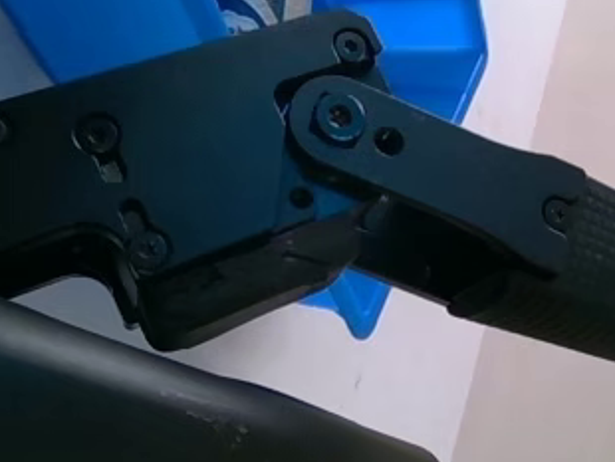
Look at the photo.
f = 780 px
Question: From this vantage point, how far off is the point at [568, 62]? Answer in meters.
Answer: Depth: 0.785 metres.

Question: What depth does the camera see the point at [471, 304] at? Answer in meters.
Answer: Maybe 0.096 metres.

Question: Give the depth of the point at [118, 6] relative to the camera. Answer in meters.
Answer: 0.182 metres from the camera.

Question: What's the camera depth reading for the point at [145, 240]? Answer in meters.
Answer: It's roughly 0.082 metres from the lens.

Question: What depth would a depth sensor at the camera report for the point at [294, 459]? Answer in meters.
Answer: 0.072 metres, roughly.

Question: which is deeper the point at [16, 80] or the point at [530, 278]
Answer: The point at [16, 80] is deeper.

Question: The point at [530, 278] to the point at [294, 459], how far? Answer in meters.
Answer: Just about 0.036 metres.

